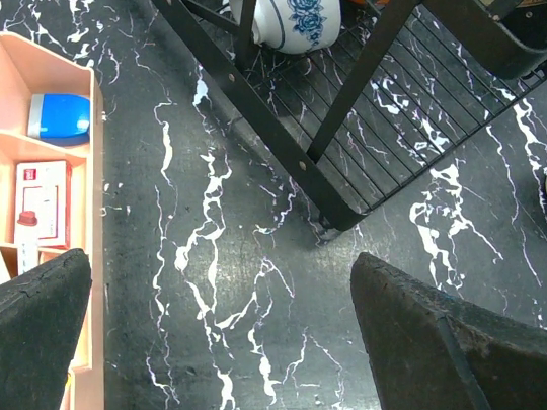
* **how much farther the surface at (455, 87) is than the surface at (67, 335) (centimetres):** 34
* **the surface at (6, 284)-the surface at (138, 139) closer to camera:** surface at (6, 284)
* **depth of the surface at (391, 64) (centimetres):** 46
